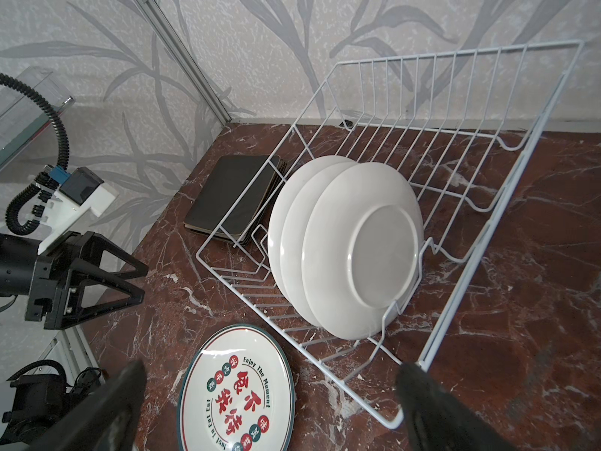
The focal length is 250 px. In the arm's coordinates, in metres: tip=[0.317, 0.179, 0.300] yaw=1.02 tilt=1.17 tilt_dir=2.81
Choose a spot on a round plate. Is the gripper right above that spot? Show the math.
Round plate: pixel (237, 390)
Going straight down, the gripper lands at: (378, 412)
Error right in the picture ≈ -0.196 m
Error up in the picture ≈ 0.032 m
Picture right, in the arm's axes = (cos(yaw), sin(yaw)) = (cos(1.02), sin(1.02)) = (0.523, 0.852)
Picture up, in the arm's axes = (-sin(yaw), cos(yaw)) = (-0.852, 0.523)
Move = error right × picture right + error up × picture up = -0.196 × (0.523, 0.852) + 0.032 × (-0.852, 0.523) = (-0.130, -0.150) m
New position = tip + move = (0.317, 0.179) + (-0.130, -0.150) = (0.187, 0.029) m
Length of the move = √((-0.130)² + (-0.150)²) = 0.198 m
Lined up (within 0.02 m)? 0.198 ≥ 0.02, so no
